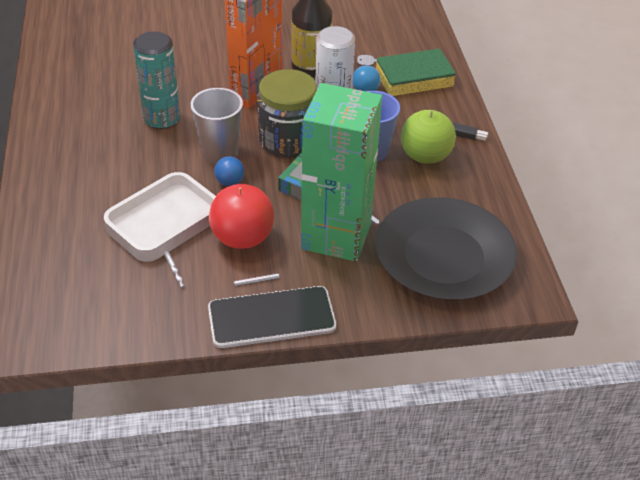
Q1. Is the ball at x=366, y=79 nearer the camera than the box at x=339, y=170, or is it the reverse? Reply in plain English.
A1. Comparing the ball at x=366, y=79 with the box at x=339, y=170, the nearer to the camera is the box.

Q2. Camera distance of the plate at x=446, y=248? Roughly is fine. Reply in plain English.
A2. The picture puts the plate at x=446, y=248 at a depth of 46in.

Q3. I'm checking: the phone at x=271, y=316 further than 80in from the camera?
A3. No.

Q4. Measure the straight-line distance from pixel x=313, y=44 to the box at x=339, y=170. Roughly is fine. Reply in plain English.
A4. The straight-line distance between pixel x=313, y=44 and the box at x=339, y=170 is 15in.

